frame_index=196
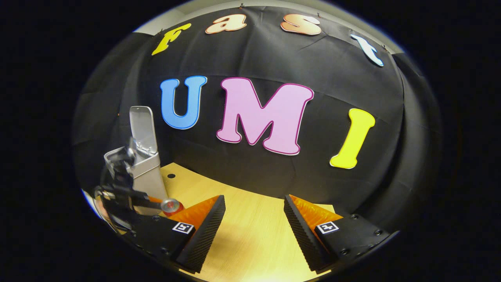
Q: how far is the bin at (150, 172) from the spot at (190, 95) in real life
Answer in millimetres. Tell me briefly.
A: That's roughly 401 mm.
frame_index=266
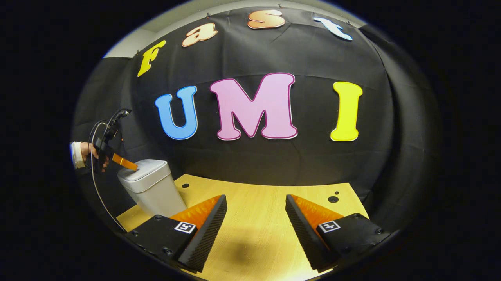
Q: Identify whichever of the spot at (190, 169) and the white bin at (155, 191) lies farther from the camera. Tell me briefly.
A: The more distant is the spot at (190, 169).
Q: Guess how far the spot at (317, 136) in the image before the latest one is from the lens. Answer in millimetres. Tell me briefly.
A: I'd estimate 402 mm.
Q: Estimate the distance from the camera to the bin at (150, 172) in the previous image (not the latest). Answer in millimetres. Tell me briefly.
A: Approximately 317 mm.
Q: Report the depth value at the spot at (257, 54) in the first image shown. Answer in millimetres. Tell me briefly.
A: The depth is 342 mm.
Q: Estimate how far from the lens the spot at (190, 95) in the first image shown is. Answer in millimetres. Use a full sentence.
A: The spot at (190, 95) in the first image shown sits about 465 mm away.
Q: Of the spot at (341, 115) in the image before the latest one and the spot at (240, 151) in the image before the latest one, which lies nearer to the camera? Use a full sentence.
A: It's the spot at (341, 115) in the image before the latest one.
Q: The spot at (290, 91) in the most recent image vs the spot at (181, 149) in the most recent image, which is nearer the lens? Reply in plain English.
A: The spot at (290, 91) in the most recent image, by the look of it.
